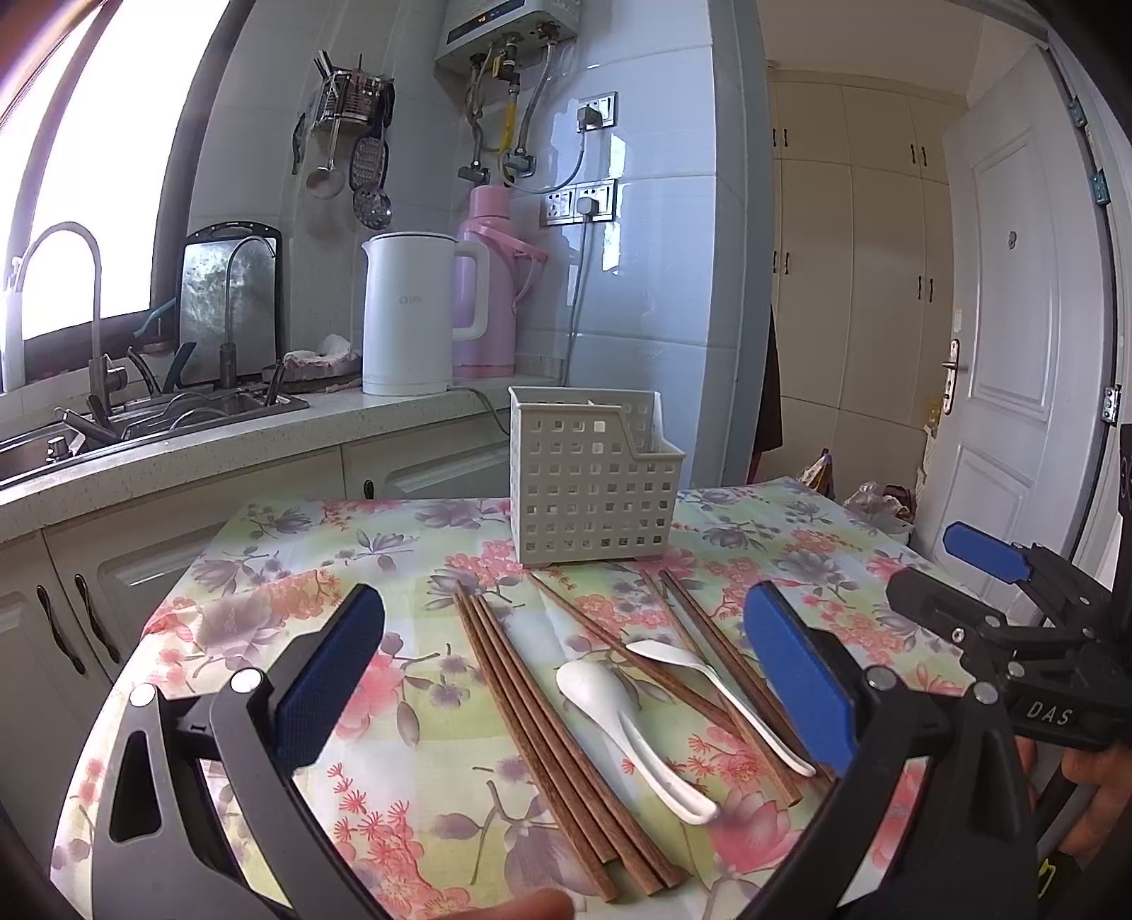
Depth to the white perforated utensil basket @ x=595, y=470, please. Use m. 0.36 m or so.
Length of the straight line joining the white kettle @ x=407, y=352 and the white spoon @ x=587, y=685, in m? Somewhere around 0.53 m.
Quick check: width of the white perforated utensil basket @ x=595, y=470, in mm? Probably around 147 mm.
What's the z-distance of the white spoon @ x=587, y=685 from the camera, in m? It's about 0.24 m away.
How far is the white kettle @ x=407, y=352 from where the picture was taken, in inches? It's roughly 24 in from the lens.
